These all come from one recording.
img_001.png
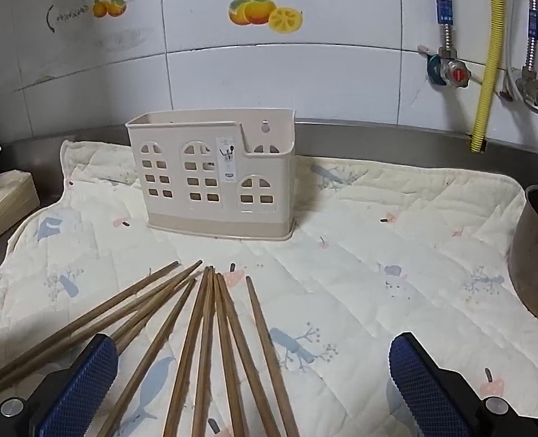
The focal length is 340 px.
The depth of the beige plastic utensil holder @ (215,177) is 14.5 in.
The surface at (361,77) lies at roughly 16.5 in from the camera.
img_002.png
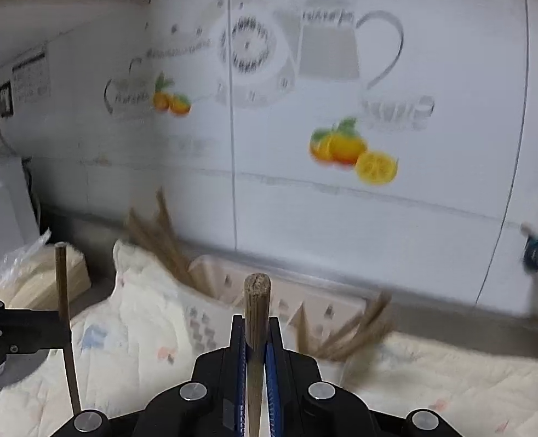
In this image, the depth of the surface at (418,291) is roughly 14.9 in.
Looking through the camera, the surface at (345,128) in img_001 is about 17.2 in away.
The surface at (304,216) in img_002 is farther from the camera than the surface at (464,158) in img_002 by 4.2 in.
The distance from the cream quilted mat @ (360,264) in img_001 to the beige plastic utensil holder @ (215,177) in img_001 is 7.3 in.
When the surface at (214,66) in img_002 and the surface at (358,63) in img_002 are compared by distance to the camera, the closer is the surface at (358,63) in img_002.
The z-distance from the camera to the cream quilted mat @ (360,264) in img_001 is 13.9 in.
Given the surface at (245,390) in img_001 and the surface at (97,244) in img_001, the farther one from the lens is the surface at (97,244) in img_001.
